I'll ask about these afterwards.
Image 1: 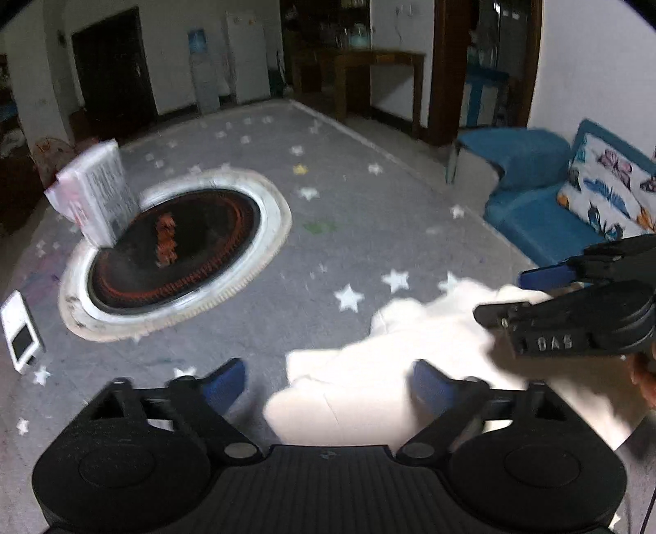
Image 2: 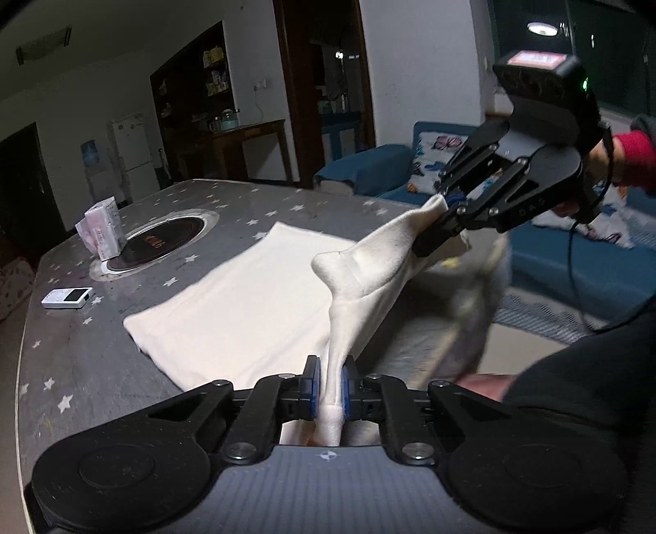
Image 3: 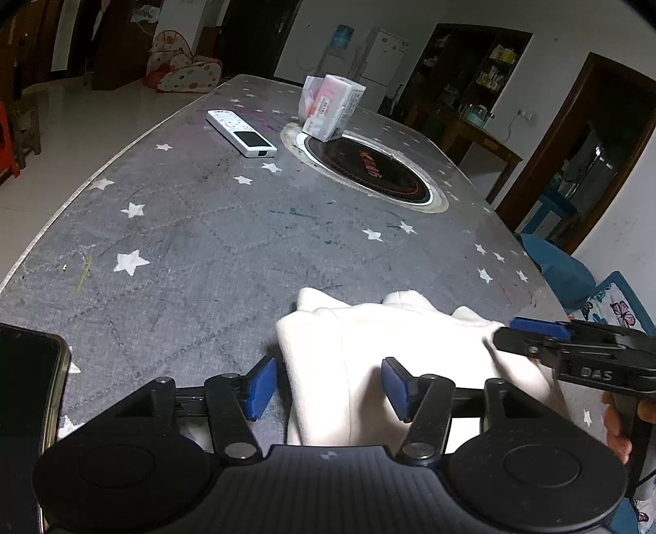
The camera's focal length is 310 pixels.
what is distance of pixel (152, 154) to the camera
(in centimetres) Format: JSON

{"answer_cm": 28.6}

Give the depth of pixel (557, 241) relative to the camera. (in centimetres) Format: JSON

{"answer_cm": 279.8}

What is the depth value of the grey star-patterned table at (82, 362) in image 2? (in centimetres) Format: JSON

{"answer_cm": 27.4}

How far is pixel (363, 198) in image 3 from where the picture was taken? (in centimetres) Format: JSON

{"answer_cm": 37.9}

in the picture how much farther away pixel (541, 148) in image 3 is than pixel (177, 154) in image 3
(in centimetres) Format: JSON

{"answer_cm": 153.8}

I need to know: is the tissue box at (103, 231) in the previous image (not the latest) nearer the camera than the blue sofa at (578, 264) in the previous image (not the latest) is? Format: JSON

{"answer": true}

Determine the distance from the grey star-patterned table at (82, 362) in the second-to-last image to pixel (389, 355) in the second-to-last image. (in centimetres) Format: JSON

{"answer_cm": 35.6}

